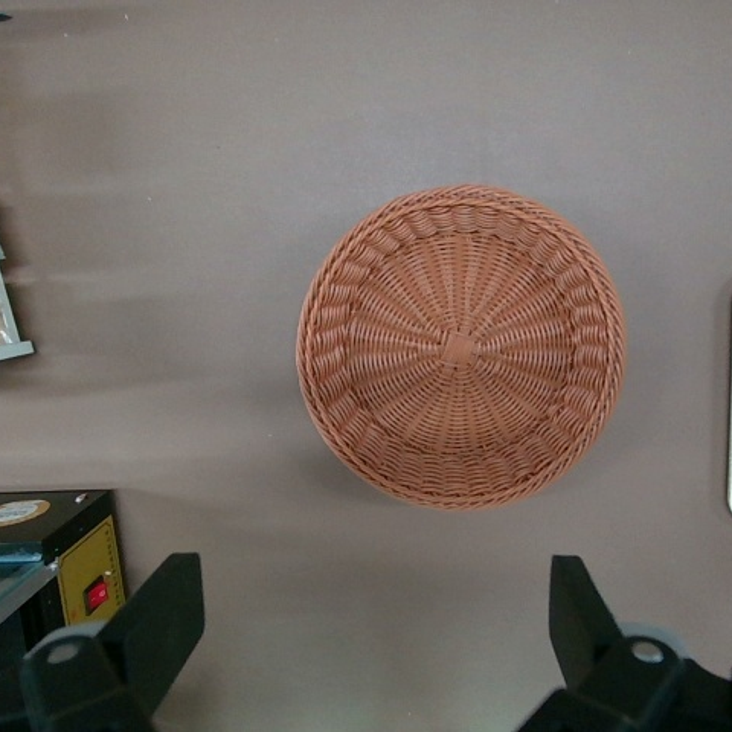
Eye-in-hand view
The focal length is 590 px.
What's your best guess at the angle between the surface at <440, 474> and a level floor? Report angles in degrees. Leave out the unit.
52

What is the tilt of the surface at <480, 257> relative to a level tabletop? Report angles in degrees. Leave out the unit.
3

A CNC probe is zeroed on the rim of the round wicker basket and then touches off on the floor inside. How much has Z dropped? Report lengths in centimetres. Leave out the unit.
4.7

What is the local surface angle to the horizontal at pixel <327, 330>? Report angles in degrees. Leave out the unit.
55

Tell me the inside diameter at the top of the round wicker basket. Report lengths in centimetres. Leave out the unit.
27.0

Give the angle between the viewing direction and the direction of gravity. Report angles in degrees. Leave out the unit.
12

